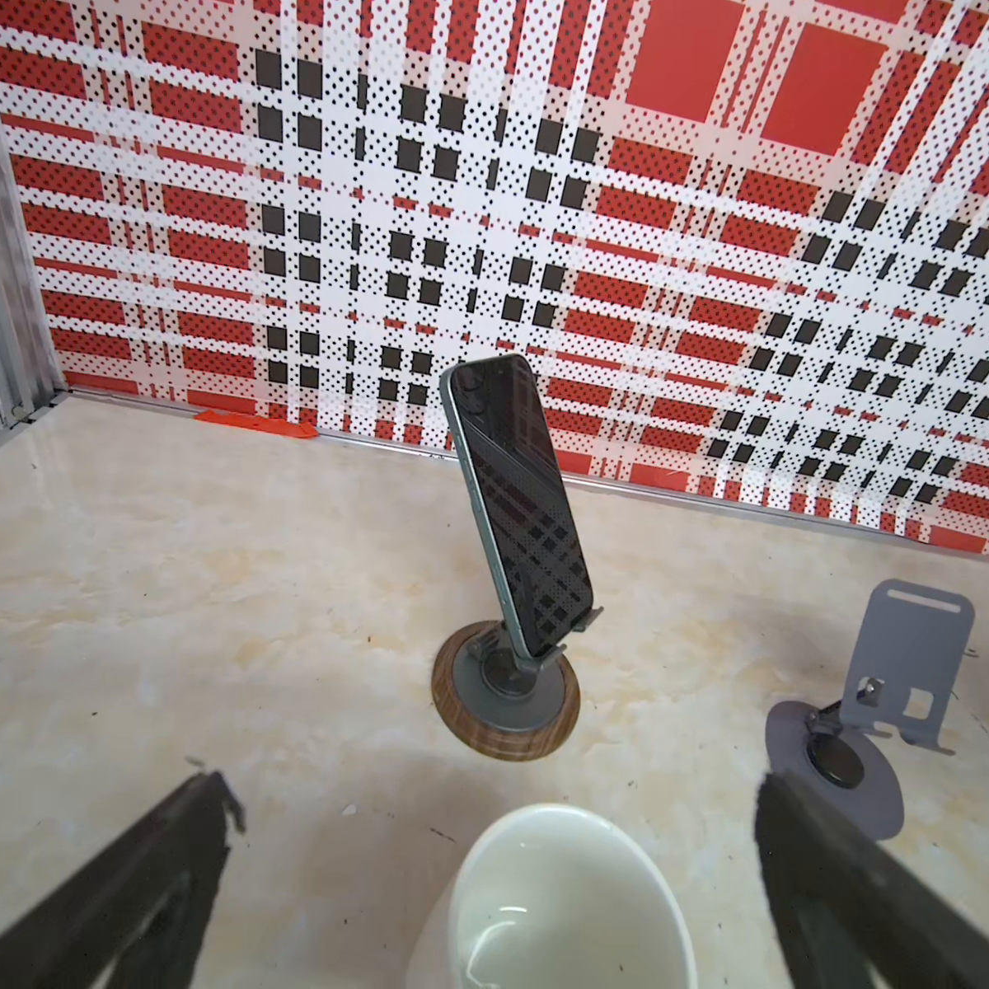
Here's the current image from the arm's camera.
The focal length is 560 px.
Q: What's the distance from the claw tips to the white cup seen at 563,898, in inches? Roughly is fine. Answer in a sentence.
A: The white cup seen at 563,898 is located 6 inches from the end effector's fingertips.
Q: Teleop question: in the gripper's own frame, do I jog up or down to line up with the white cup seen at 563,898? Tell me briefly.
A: You'd move down.
